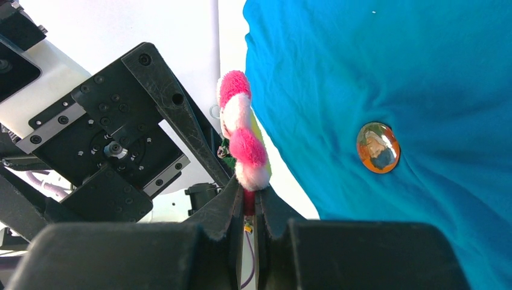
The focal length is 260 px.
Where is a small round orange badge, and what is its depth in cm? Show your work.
Location: (377, 143)
Edges: (366, 124), (389, 171)
Apparent span = sqrt((389 - 366)**2 + (171 - 124)**2) = 52 px
True span ~ 4.3 cm
Distance from the camera = focal length * true span / apparent span = 260 * 4.3 / 52 = 21.5 cm
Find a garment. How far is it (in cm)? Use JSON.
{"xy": [400, 63], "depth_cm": 19.0}
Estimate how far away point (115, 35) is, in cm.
65.2
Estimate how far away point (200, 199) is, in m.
0.585
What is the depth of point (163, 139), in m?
0.213
